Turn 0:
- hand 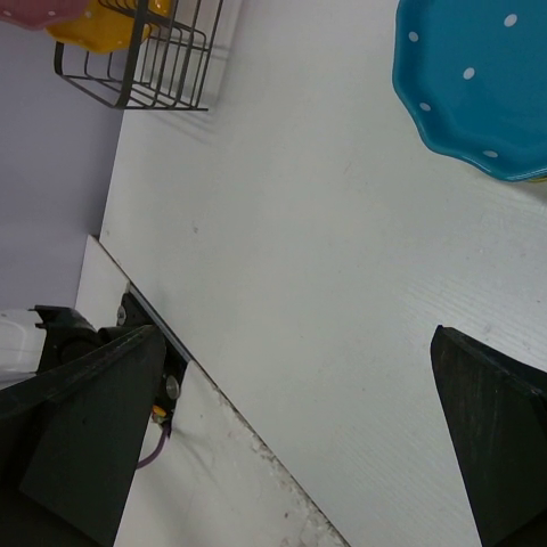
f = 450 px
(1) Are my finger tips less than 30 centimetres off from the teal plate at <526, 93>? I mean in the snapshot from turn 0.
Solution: yes
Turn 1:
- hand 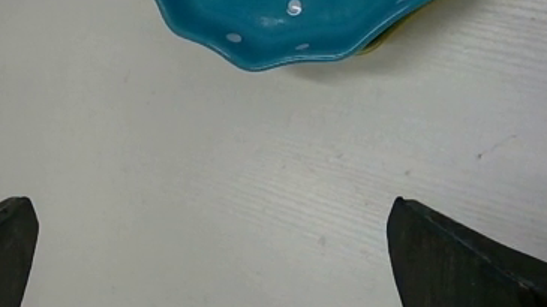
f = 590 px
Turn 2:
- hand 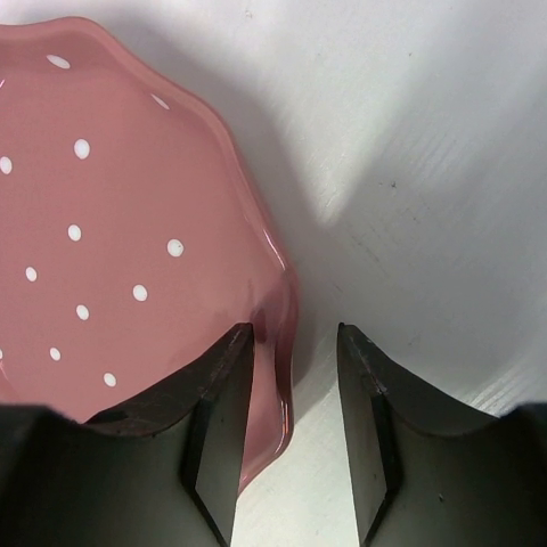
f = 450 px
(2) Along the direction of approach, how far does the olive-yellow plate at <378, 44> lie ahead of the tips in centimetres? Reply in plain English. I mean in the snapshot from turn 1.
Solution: Only counting the approach direction, the olive-yellow plate at <378, 44> is forward of the fingertip plane by 12.5 centimetres.
